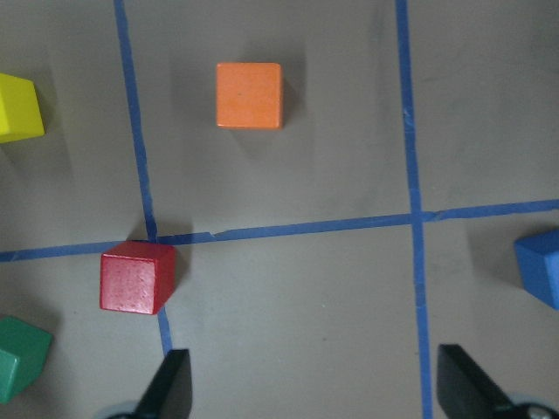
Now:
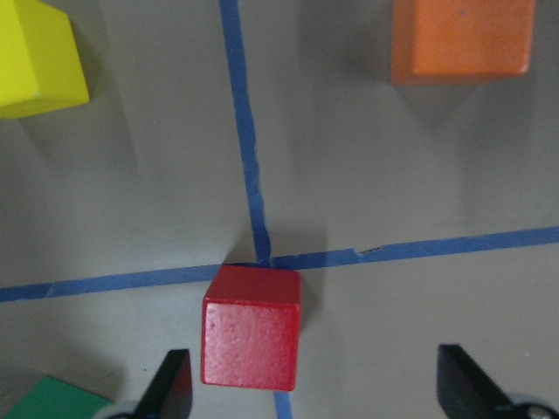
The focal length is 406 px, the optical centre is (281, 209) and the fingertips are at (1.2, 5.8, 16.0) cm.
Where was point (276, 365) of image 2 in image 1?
[146, 296]
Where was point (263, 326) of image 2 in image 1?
[138, 272]
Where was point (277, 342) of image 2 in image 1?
[146, 282]
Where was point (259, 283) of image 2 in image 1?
[140, 248]
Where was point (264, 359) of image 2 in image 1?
[138, 293]
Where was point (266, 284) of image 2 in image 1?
[144, 248]
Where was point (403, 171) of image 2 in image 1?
[236, 183]
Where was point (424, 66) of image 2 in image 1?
[223, 122]
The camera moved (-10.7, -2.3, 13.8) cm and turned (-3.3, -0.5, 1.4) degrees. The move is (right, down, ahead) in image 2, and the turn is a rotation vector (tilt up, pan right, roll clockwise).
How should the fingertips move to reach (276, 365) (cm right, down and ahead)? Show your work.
In image 1: (146, 296)
Lens distortion: small
Corrected for the turn = (146, 296) rotated by (3.3, 0.5, -1.4) degrees = (153, 275)
Disparity in x = 153 - 276 = -123 px
Pixels from centre = 153 - 281 = -128 px
Depth = (focal length * move right - pixels from centre * move ahead) / disparity = (406 * (-10.7) - (-128) * 13.8) / (-123) = (-4344.2 - (-1766.4)) / (-123) = -2577.8 / (-123) = 21.0 cm
Right of the camera = (x - centre x) * depth / focal length = (276 - 281) * 21.0 / 406 = -0.3 cm
Down from the camera = (y - centre y) * depth / focal length = (365 - 209) * 21.0 / 406 = 8.1 cm
Offset = (right, down, depth) - fingertips = (-0.3, 8.1, 21.0) - (1.2, 5.8, 16.0) = (-1.5, 2.3, 5.0) cm
Is that point where the fingertips would close? no
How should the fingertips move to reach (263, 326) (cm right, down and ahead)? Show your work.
In image 1: (138, 272)
Lens distortion: small
Corrected for the turn = (138, 272) rotated by (3.3, 0.5, -1.4) degrees = (144, 251)
Disparity in x = 144 - 263 = -119 px
Pixels from centre = 144 - 281 = -137 px
Depth = (focal length * move right - pixels from centre * move ahead) / disparity = (406 * (-10.7) - (-137) * 13.8) / (-119) = (-4344.2 - (-1890.6)) / (-119) = -2453.6 / (-119) = 20.6 cm
Right of the camera = (x - centre x) * depth / focal length = (263 - 281) * 20.6 / 406 = -0.9 cm
Down from the camera = (y - centre y) * depth / focal length = (326 - 209) * 20.6 / 406 = 5.9 cm
Offset = (right, down, depth) - fingertips = (-0.9, 5.9, 20.6) - (1.2, 5.8, 16.0) = (-2.1, 0.1, 4.6) cm
Is that point where the fingertips would close? no
